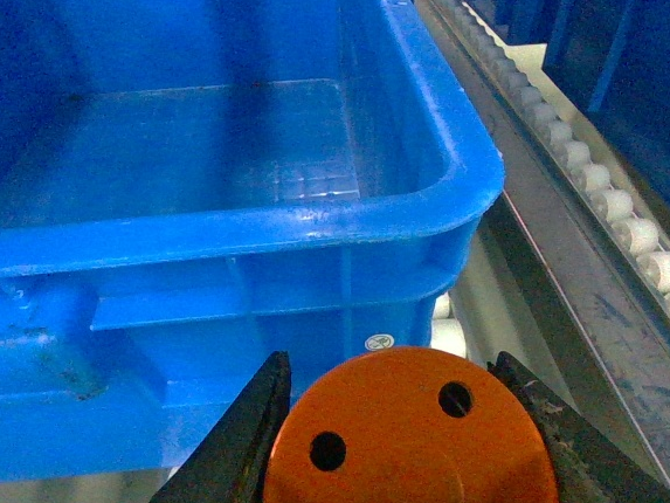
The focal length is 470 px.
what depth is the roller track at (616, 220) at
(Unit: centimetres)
30.4 cm

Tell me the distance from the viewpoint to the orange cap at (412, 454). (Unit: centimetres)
6.8 cm

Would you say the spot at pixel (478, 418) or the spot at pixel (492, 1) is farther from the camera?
the spot at pixel (492, 1)

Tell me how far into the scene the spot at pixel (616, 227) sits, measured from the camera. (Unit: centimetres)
30.2 cm

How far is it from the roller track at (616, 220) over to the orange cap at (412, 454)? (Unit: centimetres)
29.8 cm

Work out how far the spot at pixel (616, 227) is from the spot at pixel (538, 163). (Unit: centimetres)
10.7 cm

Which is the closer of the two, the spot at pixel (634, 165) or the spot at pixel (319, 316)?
the spot at pixel (319, 316)

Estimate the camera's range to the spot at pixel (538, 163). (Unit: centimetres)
39.1 cm

